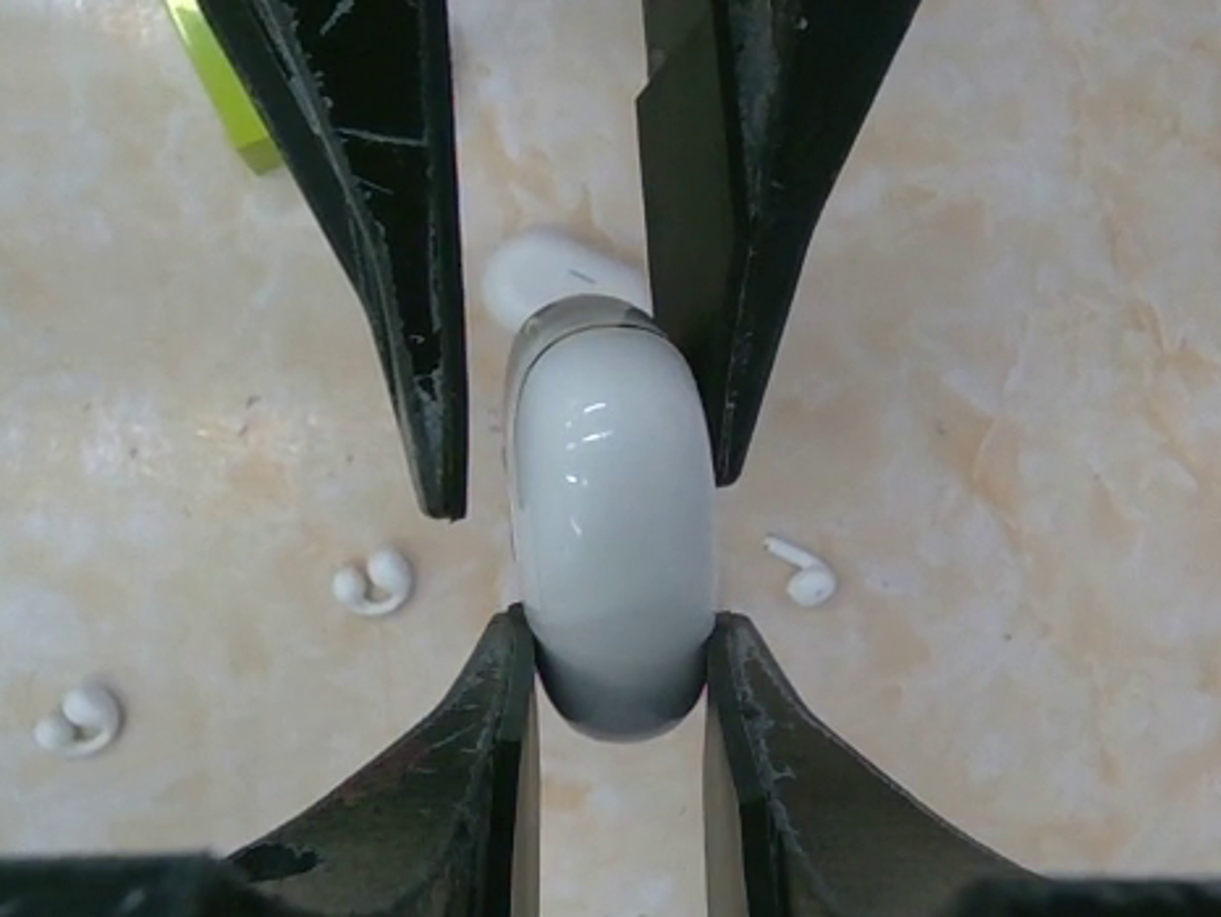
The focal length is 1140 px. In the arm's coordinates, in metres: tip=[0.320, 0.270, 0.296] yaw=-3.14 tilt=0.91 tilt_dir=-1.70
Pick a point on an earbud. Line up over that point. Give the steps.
Earbud: at (816, 580)
Spot straight below the gripper: (635, 640)
Offset right in the image ≈ 0.110 m
Offset up in the image ≈ -0.006 m (measured in the arm's xy plane; from this camera angle, the point appears above the landing spot)
Image right, in the arm's axes = (cos(yaw), sin(yaw)) = (cos(-3.14), sin(-3.14)) = (-1.000, -0.002)
Image up, in the arm's axes = (-sin(yaw), cos(yaw)) = (0.002, -1.000)
Move = offset right * image right + offset up * image up = 0.110 * (-1.000, -0.002) + (-0.006) * (0.002, -1.000) = (-0.110, 0.006) m
Target = tip + move = (0.320, 0.270) + (-0.110, 0.006) = (0.210, 0.276) m
Length of the move = sqrt((-0.110)^2 + 0.006^2) = 0.110 m
Lined up already (within 0.02 m)? 0.110 >= 0.02, so no
